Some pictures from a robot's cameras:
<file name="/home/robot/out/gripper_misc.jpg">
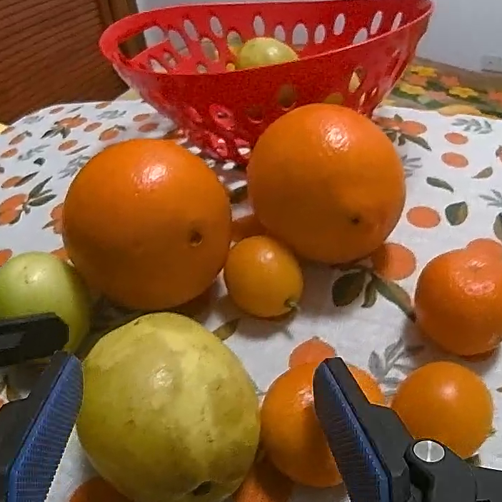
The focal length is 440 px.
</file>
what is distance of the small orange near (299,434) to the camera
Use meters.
0.12 meters.
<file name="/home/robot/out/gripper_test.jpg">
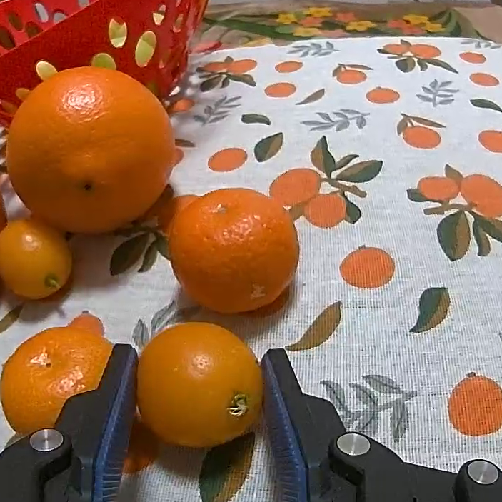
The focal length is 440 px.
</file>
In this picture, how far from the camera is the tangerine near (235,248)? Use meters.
0.14 meters.
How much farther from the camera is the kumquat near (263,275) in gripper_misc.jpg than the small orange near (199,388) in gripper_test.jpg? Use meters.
0.08 meters.
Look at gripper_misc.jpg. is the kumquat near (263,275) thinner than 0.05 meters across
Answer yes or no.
Yes.
